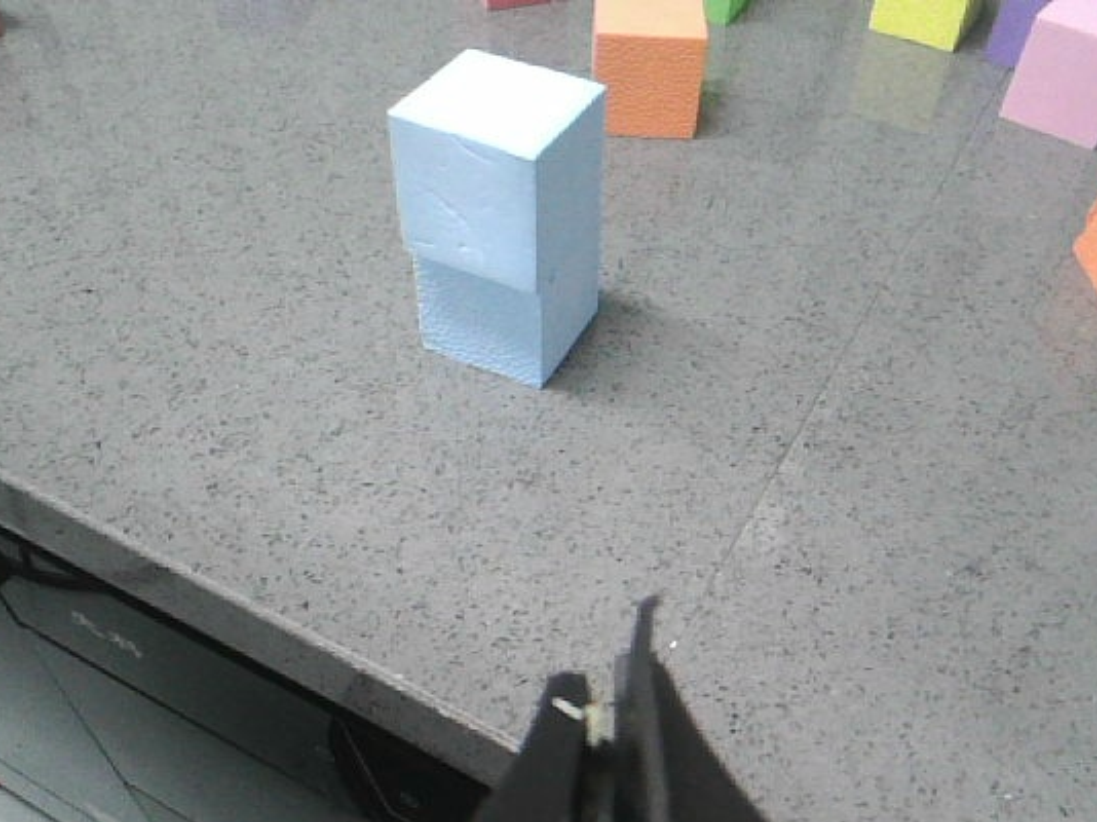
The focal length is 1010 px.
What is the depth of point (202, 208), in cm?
51.8
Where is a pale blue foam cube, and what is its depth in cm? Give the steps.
Pixel: (500, 138)
Edge pixels: (491, 277), (498, 55)
Size in pixels = √((498 - 491)² + (277 - 55)²) = 222 px
True size ≈ 8.4 cm
Depth = focal length × true size / size in pixels = 1010 × 8.4 / 222 = 38.2 cm
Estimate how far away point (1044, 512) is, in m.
0.407
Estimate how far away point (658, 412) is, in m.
0.435
